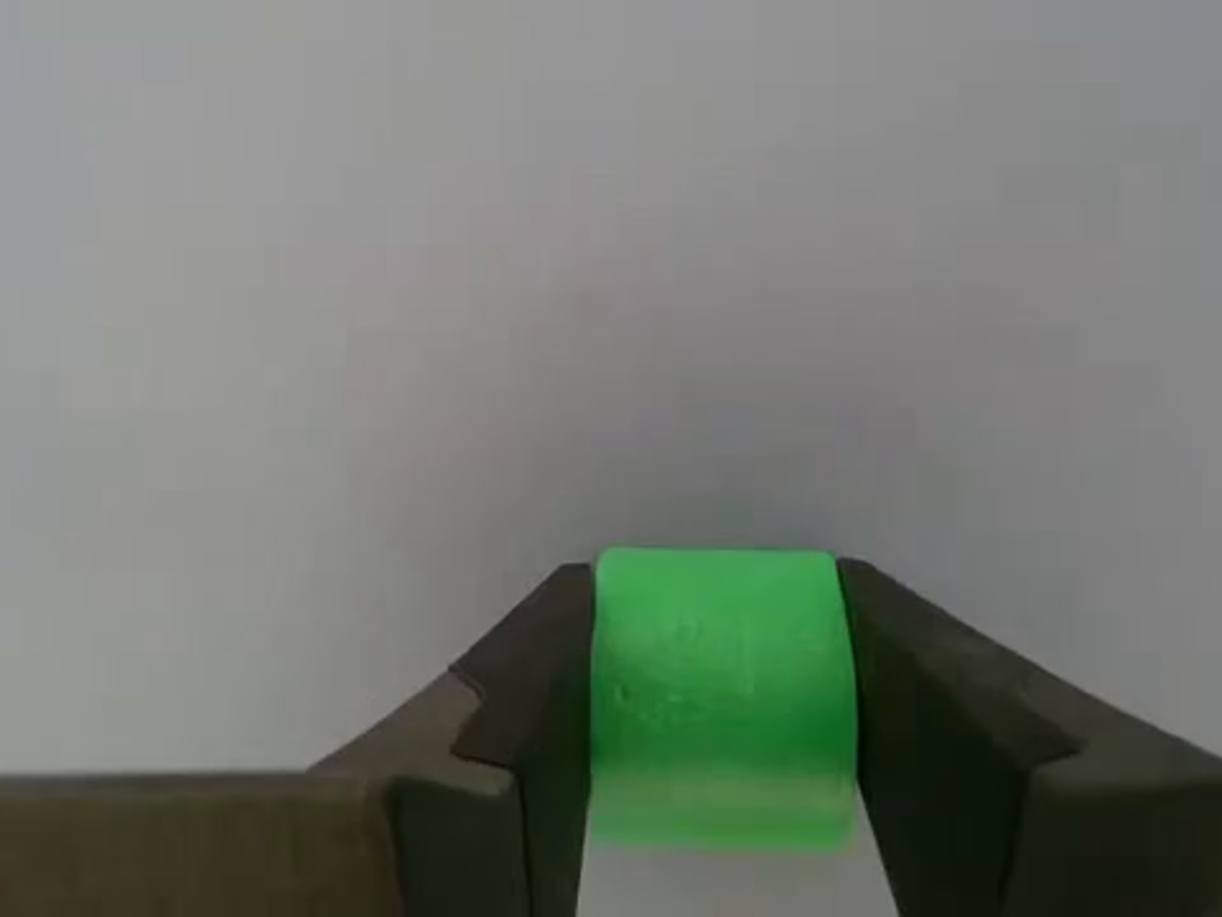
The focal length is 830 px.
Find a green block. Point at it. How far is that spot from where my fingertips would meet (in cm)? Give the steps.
Where the fingertips would meet: pixel (714, 611), depth ≈ 11.0 cm
Green block: pixel (724, 686), depth ≈ 9.2 cm
Forward = object depth - fingertip depth = 9.2 - 11.0 = -1.8 cm
Right of the fingertips ≈ -0.1 cm
Down from the fingertips ≈ 0.5 cm
Distance = √(forward² + right² + down²) = √((-1.8)² + (-0.1)² + 0.5²) = 1.9 cm
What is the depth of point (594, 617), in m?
0.093
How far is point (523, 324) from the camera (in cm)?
11.0
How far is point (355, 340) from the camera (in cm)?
11.1
